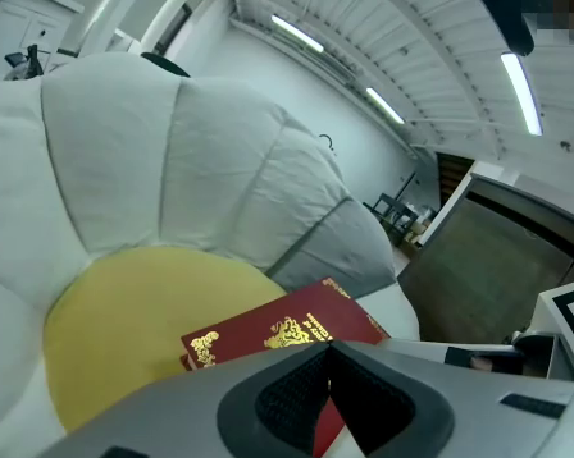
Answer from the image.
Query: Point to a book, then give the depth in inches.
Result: (292, 330), 9in
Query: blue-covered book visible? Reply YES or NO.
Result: NO
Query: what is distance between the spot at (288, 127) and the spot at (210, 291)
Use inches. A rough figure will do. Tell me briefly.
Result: Roughly 16in.
